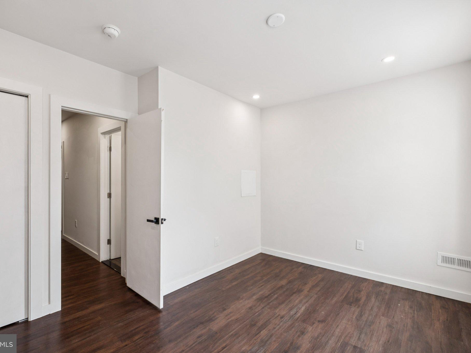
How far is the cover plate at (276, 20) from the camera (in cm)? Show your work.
Opposite edges: (266, 20), (284, 20)
True size ≈ 14.1 cm
Size in pixels = 284 − 266 = 18 px
Focal length ≈ 220 px
Depth = focal length × true size / size in pixels = 220 × 14.1 / 18 = 172.3 cm
